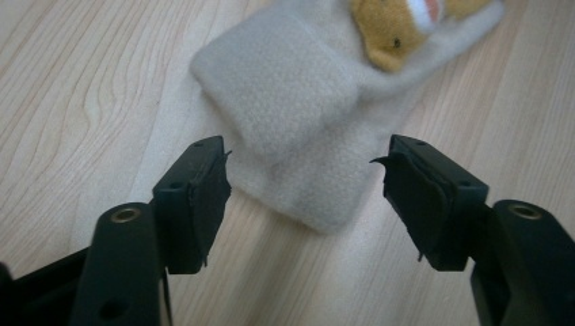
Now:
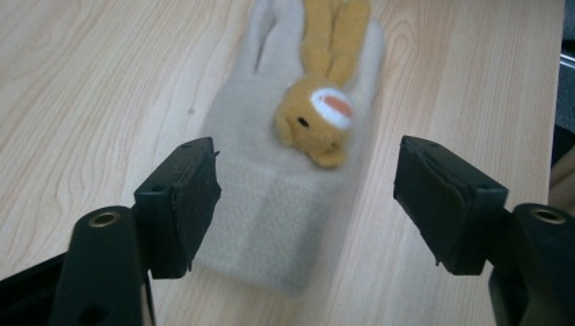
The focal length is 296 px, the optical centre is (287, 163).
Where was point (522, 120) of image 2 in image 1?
out of view
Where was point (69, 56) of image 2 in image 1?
out of view
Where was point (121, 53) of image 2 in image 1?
out of view
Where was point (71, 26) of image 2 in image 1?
out of view
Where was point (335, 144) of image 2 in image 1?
moved
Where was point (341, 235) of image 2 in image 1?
hidden
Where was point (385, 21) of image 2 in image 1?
out of view
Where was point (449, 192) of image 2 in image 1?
on the gripper
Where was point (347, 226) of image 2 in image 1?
hidden
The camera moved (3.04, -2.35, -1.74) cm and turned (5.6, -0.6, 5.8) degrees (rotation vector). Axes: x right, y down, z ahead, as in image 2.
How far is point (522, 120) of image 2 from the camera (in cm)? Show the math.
Match in image 1: out of view, so can't triangulate
Estimated depth ≈ 20.2 cm
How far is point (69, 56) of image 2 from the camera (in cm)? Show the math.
Match in image 1: out of view, so can't triangulate
Estimated depth ≈ 20.4 cm
